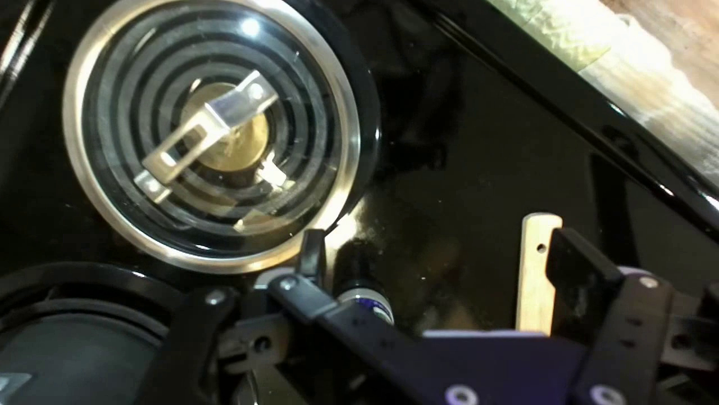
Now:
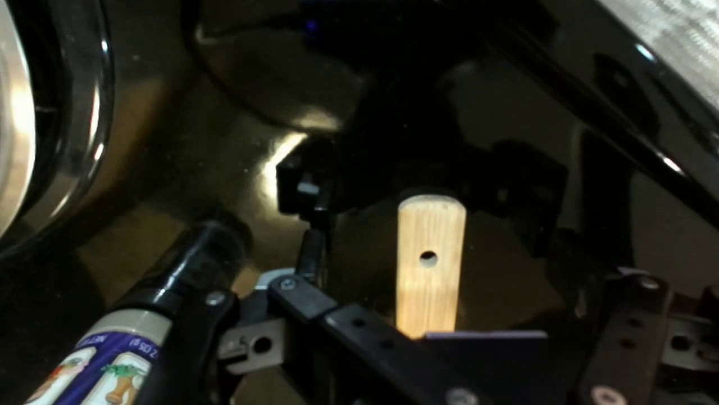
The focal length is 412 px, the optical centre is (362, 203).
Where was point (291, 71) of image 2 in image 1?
[473, 152]
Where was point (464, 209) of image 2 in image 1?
[564, 223]
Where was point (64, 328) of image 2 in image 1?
hidden
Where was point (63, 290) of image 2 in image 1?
hidden
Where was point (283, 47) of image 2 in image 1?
[471, 140]
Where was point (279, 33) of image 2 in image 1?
[470, 133]
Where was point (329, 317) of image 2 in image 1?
on the gripper
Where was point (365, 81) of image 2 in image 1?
[512, 156]
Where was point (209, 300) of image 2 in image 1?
on the gripper
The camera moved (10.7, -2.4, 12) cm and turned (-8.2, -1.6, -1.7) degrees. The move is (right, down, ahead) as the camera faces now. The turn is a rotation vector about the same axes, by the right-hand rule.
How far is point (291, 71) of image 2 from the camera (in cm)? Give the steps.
Match in image 1: (473, 152)
Lens distortion: small
Corrected for the turn = (473, 152) rotated by (8.2, 1.6, 1.7) degrees = (491, 94)
Parallax in x = 491 - 291 = 200 px
Pixels from centre = 491 - 362 = 129 px
Depth = (focal length * move right - pixels from centre * move ahead) / parallax = (412 * 10.7 - 129 * 12) / 200 = (4408.4 - 1548) / 200 = 2860.4 / 200 = 14.3 cm
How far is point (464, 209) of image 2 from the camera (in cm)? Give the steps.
Match in image 1: (564, 223)
Lens distortion: small
Corrected for the turn = (564, 223) rotated by (8.2, 1.6, 1.7) degrees = (579, 170)
Parallax in x = 579 - 464 = 115 px
Pixels from centre = 579 - 362 = 217 px
Depth = (focal length * move right - pixels from centre * move ahead) / parallax = (412 * 10.7 - 217 * 12) / 115 = (4408.4 - 2604) / 115 = 1804.4 / 115 = 15.7 cm
